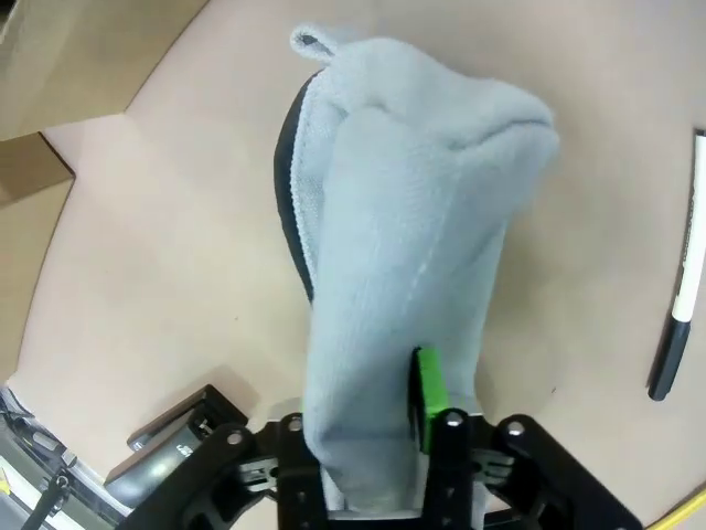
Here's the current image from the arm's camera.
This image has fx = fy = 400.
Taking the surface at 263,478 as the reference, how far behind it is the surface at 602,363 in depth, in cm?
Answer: 7.1cm
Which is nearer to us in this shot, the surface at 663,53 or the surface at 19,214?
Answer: The surface at 663,53
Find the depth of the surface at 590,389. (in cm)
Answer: 17.5cm
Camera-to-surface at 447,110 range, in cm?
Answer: 9.4cm
